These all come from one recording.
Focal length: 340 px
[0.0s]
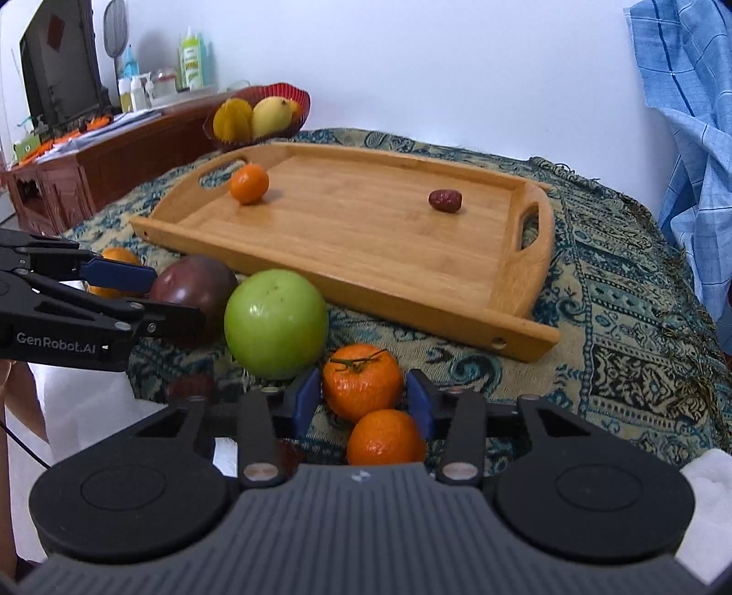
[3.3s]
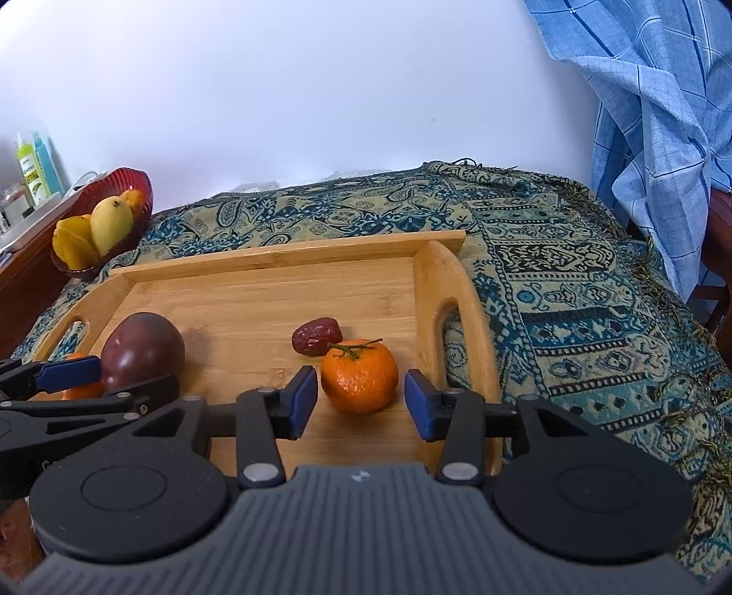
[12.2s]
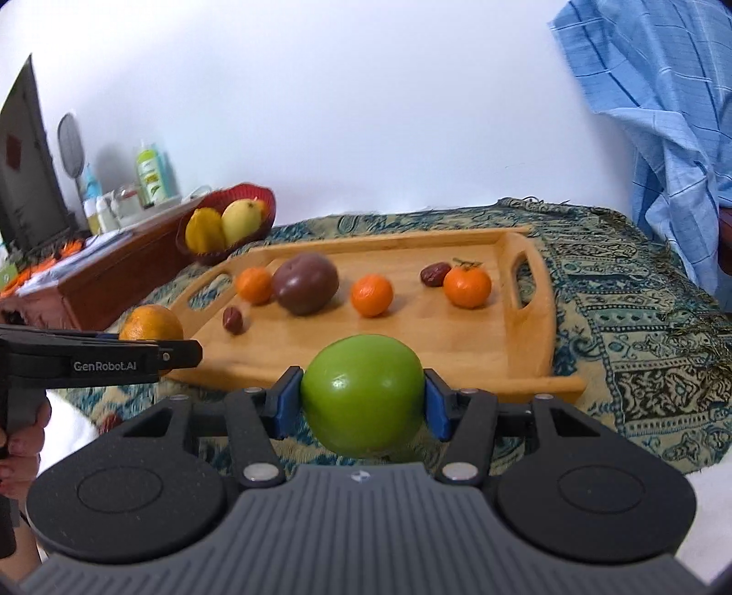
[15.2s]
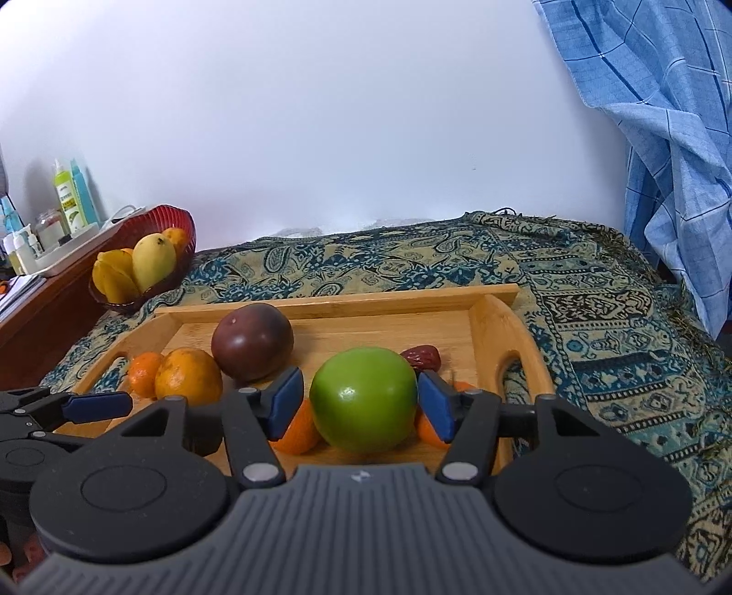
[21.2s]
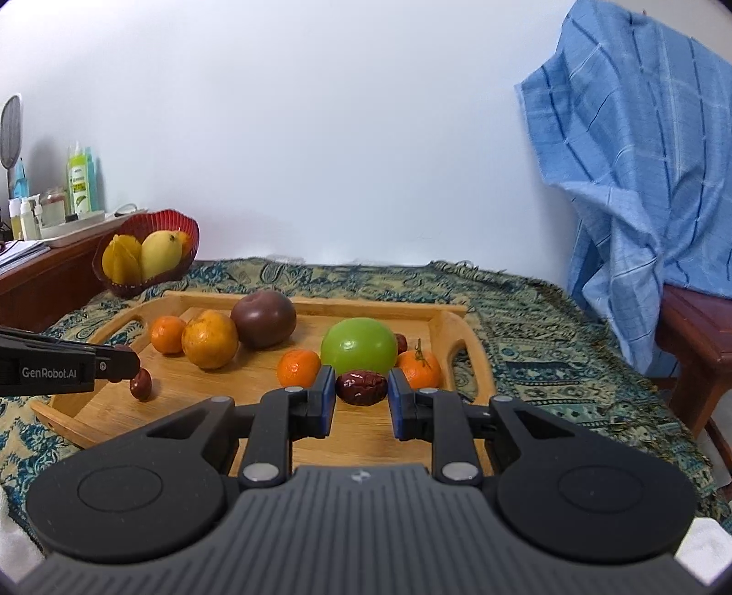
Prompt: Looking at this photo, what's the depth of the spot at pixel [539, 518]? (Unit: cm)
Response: 4.1 cm

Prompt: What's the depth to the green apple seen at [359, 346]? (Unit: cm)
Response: 24.4 cm

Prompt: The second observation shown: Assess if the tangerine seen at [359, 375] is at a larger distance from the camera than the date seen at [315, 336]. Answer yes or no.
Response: no

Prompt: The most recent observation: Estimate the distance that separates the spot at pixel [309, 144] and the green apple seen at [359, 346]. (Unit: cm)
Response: 53.2 cm

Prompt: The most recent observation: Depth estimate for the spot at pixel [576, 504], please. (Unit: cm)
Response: 4.2 cm

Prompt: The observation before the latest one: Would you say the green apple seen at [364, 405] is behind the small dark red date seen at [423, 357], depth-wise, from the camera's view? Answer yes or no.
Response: no

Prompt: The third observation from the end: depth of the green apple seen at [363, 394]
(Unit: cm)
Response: 11.1 cm

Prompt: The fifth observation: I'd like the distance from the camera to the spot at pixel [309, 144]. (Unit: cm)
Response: 64.0 cm

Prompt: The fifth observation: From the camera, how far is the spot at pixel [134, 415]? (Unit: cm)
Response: 21.7 cm

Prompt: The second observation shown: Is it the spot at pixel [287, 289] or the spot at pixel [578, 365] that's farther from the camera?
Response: the spot at pixel [287, 289]

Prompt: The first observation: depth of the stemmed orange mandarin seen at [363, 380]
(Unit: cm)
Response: 13.6 cm

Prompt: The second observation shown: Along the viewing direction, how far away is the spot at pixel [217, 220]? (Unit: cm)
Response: 41.7 cm

